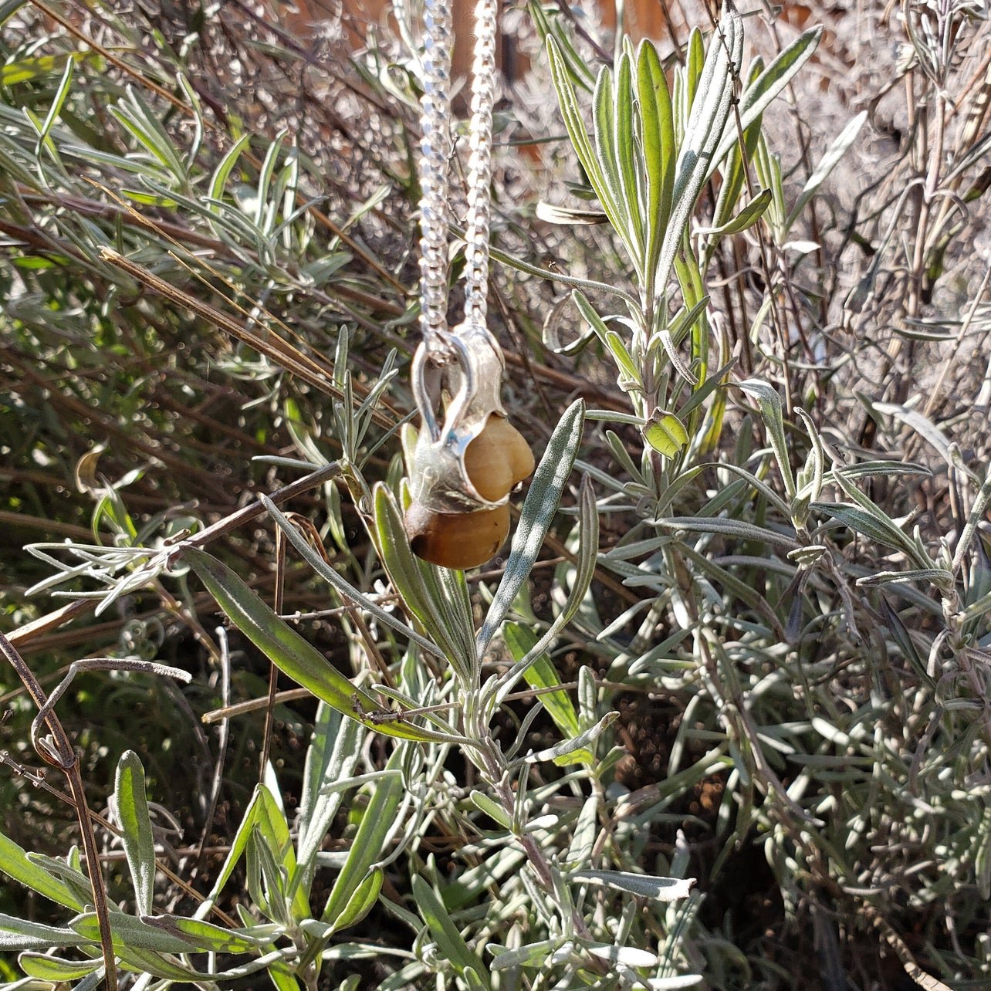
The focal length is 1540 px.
Q1. 40 cm — is the silvery green leaf located at (701, 136) closer than that to the camera? Answer yes or no.
A1. Yes

Q2. Which of the narrow pointed leaf located at (536, 516) and the pendant is at the front, depth-wise?
A2. pendant

Q3. Let me know the depth of the pendant bail. (Unit: cm) No need to be exact. Number only.
A3. 18

Q4. Let me know the depth of point (478, 394). (Unit: cm) No need to be exact. Number only.
A4. 18

Q5. Depth estimate for point (438, 485), please. (Unit: cm) No need to be exact. Number only.
A5. 18

Q6. quick q: point (132, 817) under 30 cm from the cam? Answer yes or no.
A6. Yes

Q7. In the actual world, the narrow pointed leaf located at (536, 516) is how far from the pendant bail located at (458, 419)? (Unit: cm) No need to be exact. Number only.
A7. 4

